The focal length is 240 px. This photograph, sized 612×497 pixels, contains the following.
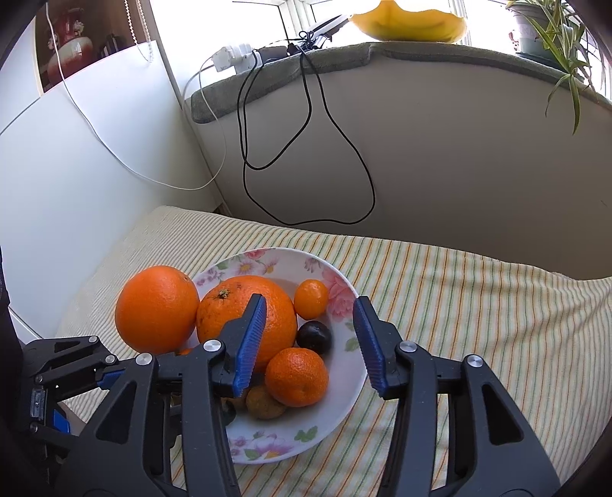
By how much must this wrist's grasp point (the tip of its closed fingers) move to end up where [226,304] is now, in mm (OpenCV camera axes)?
(-52, 2, 9)

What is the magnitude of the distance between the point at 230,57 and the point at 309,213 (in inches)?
15.15

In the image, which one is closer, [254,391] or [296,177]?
[254,391]

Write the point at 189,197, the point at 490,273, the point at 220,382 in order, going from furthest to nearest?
the point at 189,197, the point at 490,273, the point at 220,382

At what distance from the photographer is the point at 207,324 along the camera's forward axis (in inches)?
5.28

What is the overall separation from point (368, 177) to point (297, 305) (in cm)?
30.4

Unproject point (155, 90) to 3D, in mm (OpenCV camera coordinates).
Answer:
(-357, -359, 378)

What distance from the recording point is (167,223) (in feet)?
1.243

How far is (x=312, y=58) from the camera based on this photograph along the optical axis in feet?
0.911

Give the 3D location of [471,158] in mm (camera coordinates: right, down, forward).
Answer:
(247, -126, 275)

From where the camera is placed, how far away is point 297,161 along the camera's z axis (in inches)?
17.05

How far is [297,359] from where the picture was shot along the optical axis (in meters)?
0.119

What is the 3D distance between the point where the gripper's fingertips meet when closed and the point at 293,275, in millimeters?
70

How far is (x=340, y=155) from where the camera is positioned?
1.264 ft

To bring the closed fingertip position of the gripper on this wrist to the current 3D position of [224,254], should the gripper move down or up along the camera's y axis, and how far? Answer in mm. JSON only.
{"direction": "up", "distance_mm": 23}

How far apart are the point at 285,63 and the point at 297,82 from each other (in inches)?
1.59

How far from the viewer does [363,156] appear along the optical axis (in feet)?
1.214

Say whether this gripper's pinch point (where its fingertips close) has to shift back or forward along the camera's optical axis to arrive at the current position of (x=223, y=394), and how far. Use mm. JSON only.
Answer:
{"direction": "back", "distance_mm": 68}

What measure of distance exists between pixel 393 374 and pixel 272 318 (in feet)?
0.286

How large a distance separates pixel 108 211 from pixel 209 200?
0.293m

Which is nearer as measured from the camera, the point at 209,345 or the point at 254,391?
the point at 209,345

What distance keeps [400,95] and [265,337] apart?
13.20 inches

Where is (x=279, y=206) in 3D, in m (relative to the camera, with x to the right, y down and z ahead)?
(-0.066, -0.086, 0.550)

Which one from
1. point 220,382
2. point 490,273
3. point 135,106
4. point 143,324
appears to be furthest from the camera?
point 135,106

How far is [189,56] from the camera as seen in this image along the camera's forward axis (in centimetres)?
40.5

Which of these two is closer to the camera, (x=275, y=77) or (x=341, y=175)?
(x=275, y=77)

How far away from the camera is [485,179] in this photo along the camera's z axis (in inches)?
11.06
